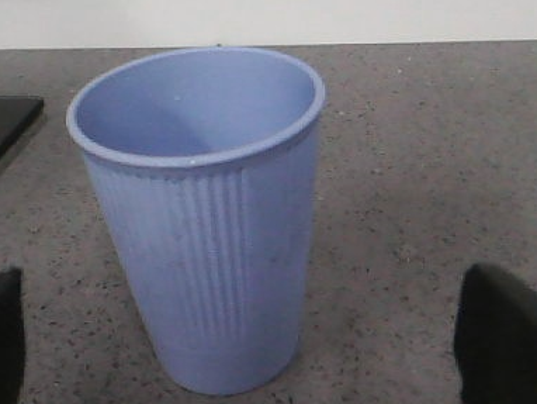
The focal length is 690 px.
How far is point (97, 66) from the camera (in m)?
0.522
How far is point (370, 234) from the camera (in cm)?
32.2
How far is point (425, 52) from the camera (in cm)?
49.6
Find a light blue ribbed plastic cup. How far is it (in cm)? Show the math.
Location: (196, 138)
Endpoints: (174, 51), (293, 356)
Span in pixels = √((293 - 174)² + (356 - 51)²) = 327 px
Real span ≈ 12.0 cm
Distance from the camera = focal length · real span / span in pixels = 690 · 12.0 / 327 = 25.3 cm
